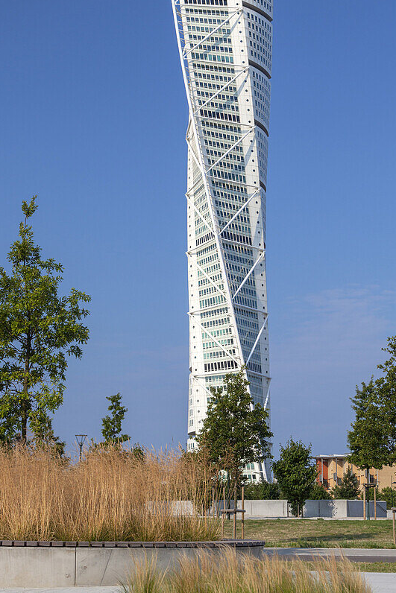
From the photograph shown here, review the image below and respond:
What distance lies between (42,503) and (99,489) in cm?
88

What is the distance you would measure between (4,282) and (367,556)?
36.3ft

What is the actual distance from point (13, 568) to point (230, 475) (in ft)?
61.3

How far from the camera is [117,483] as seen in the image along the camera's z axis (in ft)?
41.1

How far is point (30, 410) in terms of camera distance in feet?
65.9

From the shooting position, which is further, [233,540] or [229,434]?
[229,434]

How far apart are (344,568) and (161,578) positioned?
1853mm

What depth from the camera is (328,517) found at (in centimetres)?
4459

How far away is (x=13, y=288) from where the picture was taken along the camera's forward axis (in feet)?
68.2

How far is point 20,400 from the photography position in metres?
20.0

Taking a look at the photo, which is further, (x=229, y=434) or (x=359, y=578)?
(x=229, y=434)

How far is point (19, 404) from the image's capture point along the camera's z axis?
2019 cm

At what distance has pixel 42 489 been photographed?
1231cm

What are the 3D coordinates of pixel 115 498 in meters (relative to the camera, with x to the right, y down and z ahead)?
(-1.25, 3.06, 12.33)

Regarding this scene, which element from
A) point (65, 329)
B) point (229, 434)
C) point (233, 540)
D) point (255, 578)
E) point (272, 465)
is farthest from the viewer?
point (272, 465)

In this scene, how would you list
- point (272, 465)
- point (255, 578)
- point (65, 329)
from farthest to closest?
point (272, 465), point (65, 329), point (255, 578)

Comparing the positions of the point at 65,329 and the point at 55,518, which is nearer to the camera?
the point at 55,518

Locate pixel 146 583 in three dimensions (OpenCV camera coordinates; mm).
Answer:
(-501, 2801, 7983)

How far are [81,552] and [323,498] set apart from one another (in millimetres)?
39759

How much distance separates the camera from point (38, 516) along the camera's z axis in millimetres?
12300

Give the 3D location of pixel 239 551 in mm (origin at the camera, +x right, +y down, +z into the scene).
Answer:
(620, 3851, 12318)

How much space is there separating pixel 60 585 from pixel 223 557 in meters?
3.07

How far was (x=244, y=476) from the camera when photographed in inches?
1397
